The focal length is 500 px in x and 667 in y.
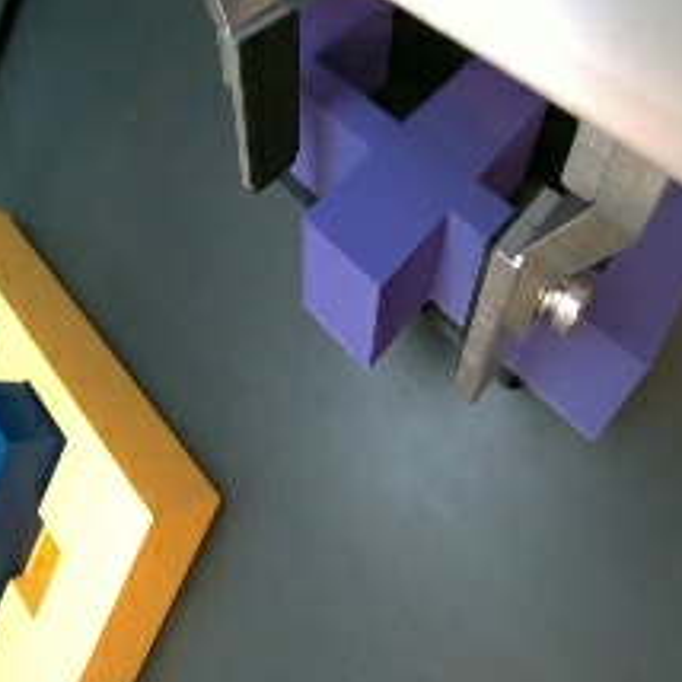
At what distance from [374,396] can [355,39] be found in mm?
117

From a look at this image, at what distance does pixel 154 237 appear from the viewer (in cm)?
29.6

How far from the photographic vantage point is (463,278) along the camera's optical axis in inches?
6.45

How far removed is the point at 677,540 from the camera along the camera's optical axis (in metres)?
0.188

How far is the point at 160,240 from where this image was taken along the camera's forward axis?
29.3cm

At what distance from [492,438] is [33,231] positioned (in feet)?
1.035

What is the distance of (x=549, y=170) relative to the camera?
206 millimetres

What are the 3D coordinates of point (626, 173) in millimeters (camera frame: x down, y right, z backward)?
(-23, 52, -92)

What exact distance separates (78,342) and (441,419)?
204 millimetres

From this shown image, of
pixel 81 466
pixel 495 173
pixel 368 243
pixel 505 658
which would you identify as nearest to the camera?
pixel 368 243

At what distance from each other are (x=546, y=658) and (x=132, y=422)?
0.210 metres

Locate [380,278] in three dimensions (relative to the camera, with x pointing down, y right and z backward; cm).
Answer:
(-1.3, 1.1, -14.1)

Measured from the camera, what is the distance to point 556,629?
201 mm

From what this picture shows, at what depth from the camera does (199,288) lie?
28.0 cm

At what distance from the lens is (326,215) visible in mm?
151

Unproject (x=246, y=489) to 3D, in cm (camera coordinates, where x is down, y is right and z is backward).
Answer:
(5.8, -4.9, -26.0)

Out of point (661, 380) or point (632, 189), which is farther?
point (661, 380)

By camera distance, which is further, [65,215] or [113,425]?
[65,215]

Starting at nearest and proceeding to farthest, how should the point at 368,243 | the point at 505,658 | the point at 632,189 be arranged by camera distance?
the point at 632,189, the point at 368,243, the point at 505,658

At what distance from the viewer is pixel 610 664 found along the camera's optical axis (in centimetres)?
19.3

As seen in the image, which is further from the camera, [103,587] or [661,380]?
[103,587]

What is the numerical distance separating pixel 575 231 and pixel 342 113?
0.095 m

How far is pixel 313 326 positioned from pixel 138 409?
10.5 centimetres
